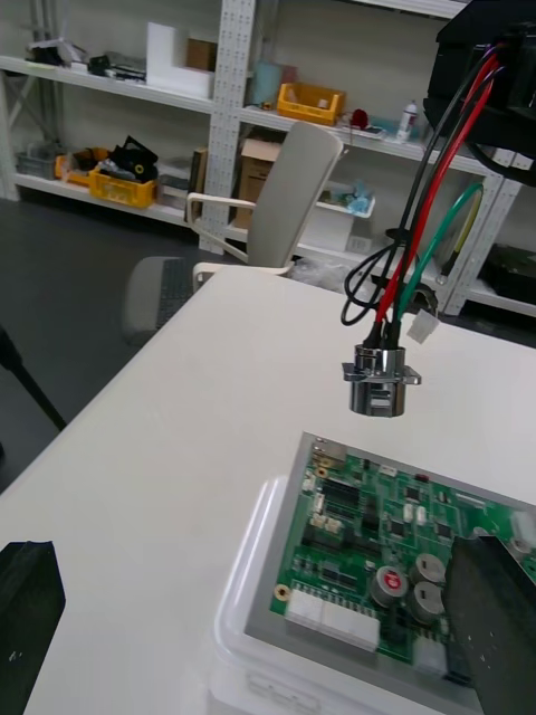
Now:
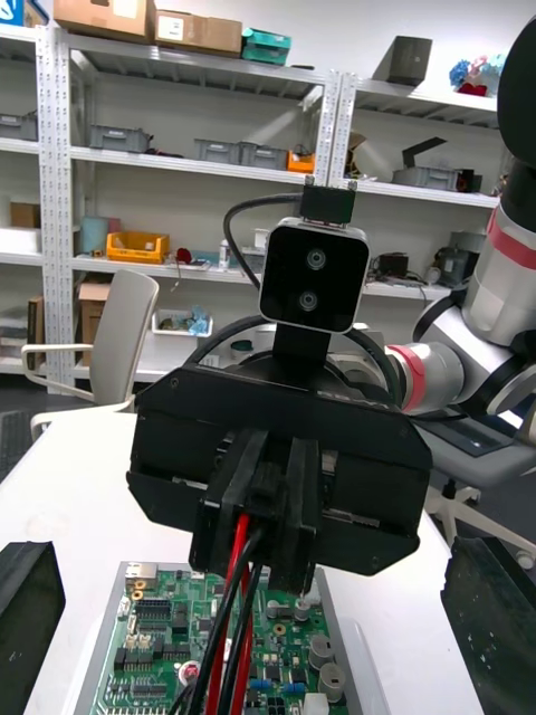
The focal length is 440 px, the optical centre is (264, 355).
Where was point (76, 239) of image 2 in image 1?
[248, 87]
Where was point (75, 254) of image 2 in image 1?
[245, 104]
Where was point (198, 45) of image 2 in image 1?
out of view
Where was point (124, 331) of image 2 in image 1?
[295, 191]
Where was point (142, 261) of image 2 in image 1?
[313, 121]
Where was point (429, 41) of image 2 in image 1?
out of view
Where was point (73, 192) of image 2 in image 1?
[253, 29]
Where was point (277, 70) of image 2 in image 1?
out of view
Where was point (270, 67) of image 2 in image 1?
out of view
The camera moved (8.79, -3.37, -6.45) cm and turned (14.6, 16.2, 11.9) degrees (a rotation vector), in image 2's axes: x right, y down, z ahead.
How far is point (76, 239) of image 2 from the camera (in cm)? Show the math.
In image 1: (248, 87)
Lens distortion: small
With the camera's turn undone = (248, 87) rotated by (-14.6, -16.2, -11.9) degrees = (85, 232)
Parallax in x = 85 − 76 = 9 px, too small to triangulate
Depth ≈ 255.7 cm
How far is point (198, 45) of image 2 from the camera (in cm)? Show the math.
In image 1: out of view, so can't triangulate
Depth ≈ 210.1 cm
